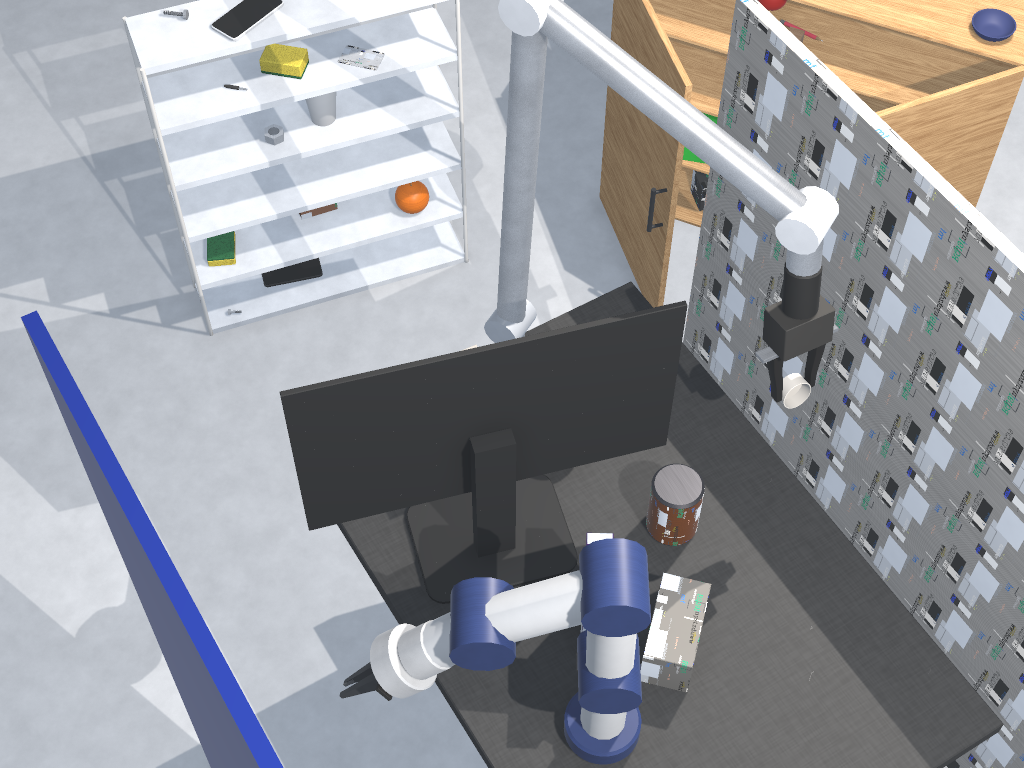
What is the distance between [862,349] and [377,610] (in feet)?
4.35

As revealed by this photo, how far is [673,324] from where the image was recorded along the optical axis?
1.87 meters

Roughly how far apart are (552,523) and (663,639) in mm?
267

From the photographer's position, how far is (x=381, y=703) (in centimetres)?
301.3

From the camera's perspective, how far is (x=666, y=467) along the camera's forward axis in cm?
212.0

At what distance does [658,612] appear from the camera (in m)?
2.02

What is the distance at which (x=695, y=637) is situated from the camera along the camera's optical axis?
6.570ft

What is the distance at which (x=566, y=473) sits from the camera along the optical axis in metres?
2.24

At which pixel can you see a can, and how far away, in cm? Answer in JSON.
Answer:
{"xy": [675, 504], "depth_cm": 208.5}

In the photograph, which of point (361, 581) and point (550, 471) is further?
point (361, 581)

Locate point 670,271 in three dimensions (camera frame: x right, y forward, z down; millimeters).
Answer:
(382, 3663, -271)

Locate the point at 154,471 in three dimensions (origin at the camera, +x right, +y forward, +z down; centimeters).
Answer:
(-78.3, 332.8, 19.2)

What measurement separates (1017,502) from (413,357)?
1755mm

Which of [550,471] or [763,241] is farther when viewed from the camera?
[763,241]

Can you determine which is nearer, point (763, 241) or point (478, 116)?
point (763, 241)

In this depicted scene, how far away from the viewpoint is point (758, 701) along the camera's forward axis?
2.03 m

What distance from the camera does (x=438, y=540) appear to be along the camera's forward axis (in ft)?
7.11

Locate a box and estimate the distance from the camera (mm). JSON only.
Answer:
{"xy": [674, 632], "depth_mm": 2007}

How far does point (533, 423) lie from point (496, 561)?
276 mm
